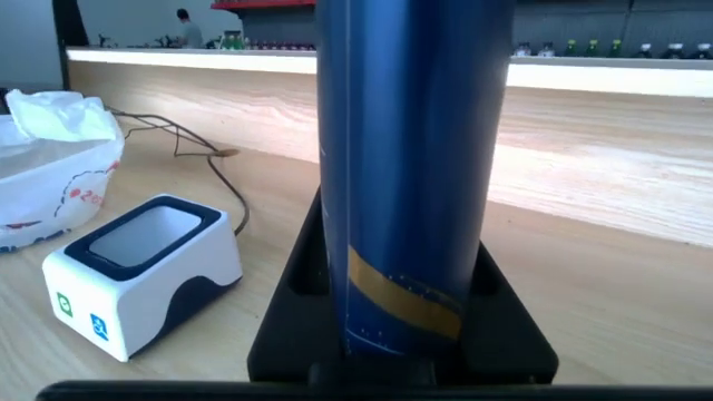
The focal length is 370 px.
Input: Can you see whether the spot at (291, 174) or the spot at (77, 87) is farther from the camera?
Output: spot at (77, 87)
Input: Is the spot at (701, 341) nearer the camera than the spot at (160, 77), or is it the reverse?
Output: spot at (701, 341)
Input: I'm wondering how far the spot at (595, 362) is from the spot at (77, 87). Answer in inches. A rough figure will do. Leave out the unit.
Output: 47
Input: Is the spot at (235, 253) out past 7 inches from the camera?
Output: Yes.
Input: Can you tell how far the spot at (595, 362) is from the camera, in inches? A rough figure will do. Leave out the unit.
Output: 10
